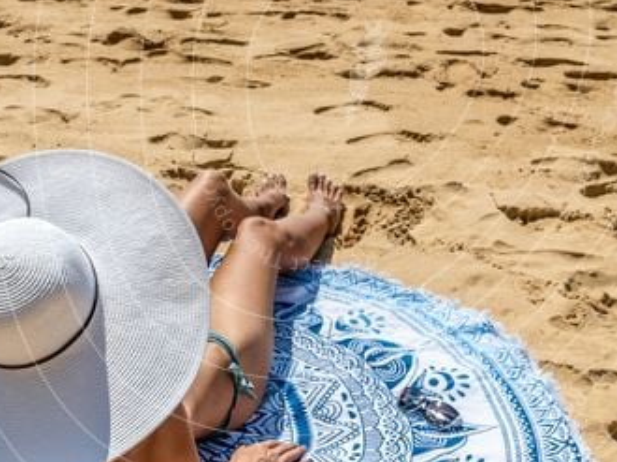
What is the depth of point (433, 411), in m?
3.247
